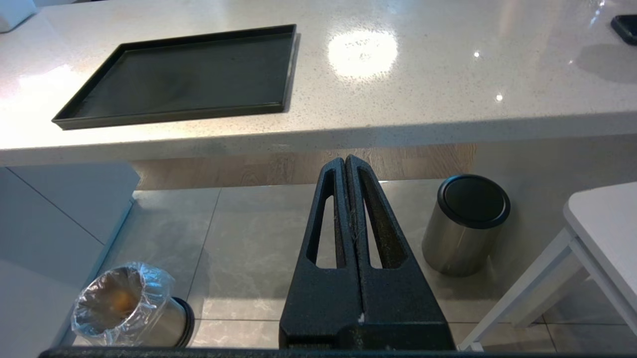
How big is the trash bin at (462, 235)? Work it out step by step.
Physical size: about 35.0 cm
Edge pixels: (450, 275), (481, 176)
Apparent size = sqrt((481 - 450)^2 + (275 - 176)^2) = 104 px
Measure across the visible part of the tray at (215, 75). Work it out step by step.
Physical size: about 36.4 cm
Edge pixels: (77, 91), (292, 67)
Apparent size = sqrt((292 - 77)^2 + (91 - 67)^2) = 216 px
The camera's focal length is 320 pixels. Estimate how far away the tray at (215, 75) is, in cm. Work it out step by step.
Depth = focal length * physical size / apparent size = 320 * 36.4 / 216 = 53.9 cm
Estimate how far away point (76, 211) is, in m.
1.094
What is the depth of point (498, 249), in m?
1.050
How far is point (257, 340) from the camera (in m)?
1.032
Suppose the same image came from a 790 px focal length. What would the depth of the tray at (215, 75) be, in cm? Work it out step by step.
Depth = focal length * physical size / apparent size = 790 * 36.4 / 216 = 133.1 cm
